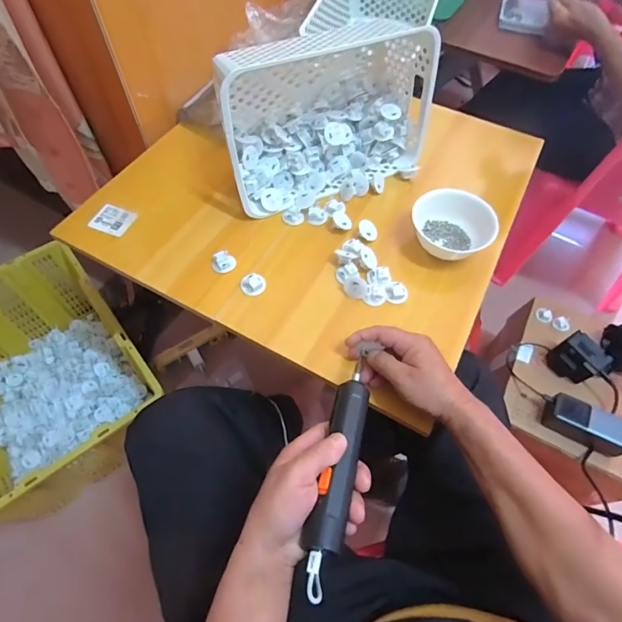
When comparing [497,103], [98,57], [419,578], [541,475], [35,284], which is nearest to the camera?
[541,475]

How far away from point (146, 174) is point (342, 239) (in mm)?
347

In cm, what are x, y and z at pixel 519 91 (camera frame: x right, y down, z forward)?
(56.9, -60.1, 108.6)

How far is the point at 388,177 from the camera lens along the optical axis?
65.7cm

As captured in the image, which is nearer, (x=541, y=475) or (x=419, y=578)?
(x=541, y=475)

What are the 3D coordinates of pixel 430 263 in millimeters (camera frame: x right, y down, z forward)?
(173, -68, 576)

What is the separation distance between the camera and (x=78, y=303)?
1.023 metres

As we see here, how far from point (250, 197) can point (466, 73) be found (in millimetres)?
1059

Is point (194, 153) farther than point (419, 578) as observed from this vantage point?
Yes

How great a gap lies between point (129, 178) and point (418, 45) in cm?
48.1

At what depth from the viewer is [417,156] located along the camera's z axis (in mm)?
640

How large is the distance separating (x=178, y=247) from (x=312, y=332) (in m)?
0.239

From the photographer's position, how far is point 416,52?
559 millimetres

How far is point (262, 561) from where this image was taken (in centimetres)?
31.7

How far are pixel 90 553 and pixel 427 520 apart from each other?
0.753 m

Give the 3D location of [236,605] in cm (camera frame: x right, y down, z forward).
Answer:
(-5.8, 22.7, 30.6)

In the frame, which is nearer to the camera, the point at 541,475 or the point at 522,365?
the point at 541,475

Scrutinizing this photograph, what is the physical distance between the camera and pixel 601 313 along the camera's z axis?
1.112 metres

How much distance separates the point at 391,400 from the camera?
1.528 feet

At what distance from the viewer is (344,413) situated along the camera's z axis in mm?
393

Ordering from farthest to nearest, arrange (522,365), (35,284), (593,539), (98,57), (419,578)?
1. (35,284)
2. (522,365)
3. (98,57)
4. (419,578)
5. (593,539)

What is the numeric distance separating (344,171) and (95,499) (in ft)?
2.759

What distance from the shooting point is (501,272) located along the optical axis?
1.131 metres
